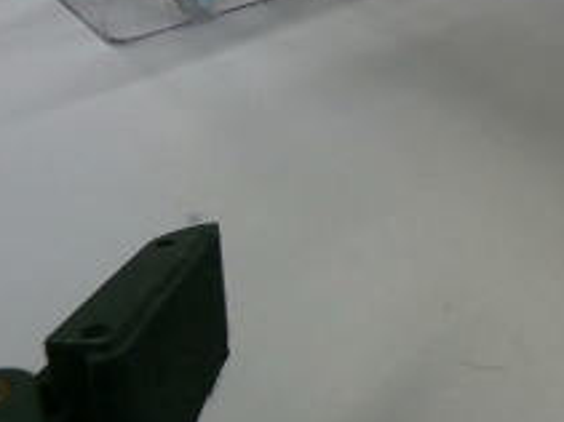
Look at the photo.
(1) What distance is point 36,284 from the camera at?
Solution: About 0.186 metres.
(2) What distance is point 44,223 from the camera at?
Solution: About 0.203 metres.
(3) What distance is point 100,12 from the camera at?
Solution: About 0.268 metres.
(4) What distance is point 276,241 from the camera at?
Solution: About 0.200 metres.
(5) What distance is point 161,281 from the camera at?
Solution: About 0.081 metres.
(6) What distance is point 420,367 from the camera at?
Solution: About 0.167 metres.
